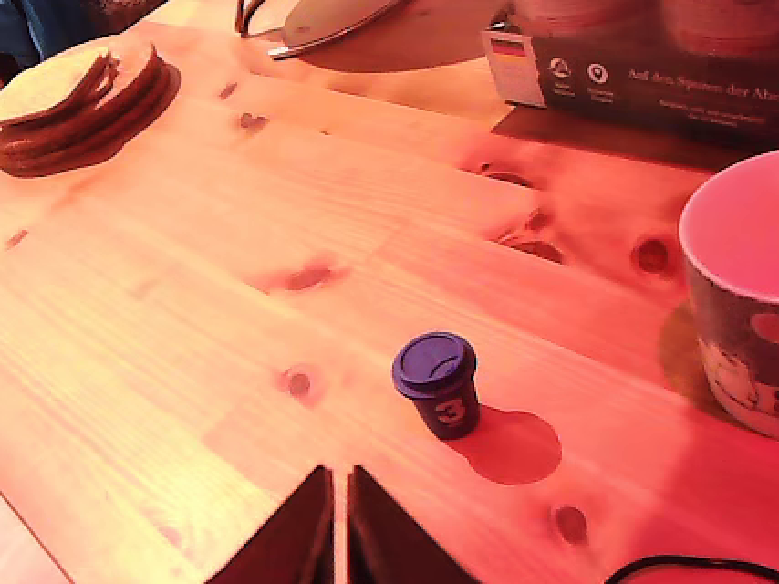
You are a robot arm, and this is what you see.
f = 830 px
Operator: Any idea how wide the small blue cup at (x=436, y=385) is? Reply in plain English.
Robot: The small blue cup at (x=436, y=385) is roughly 3.3 centimetres across.
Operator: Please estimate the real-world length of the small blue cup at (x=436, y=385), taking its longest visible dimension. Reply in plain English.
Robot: A ruler laid along the small blue cup at (x=436, y=385) would read about 4.8 centimetres.
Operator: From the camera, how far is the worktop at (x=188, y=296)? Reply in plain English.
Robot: From the lens, the worktop at (x=188, y=296) is about 53.0 centimetres away.
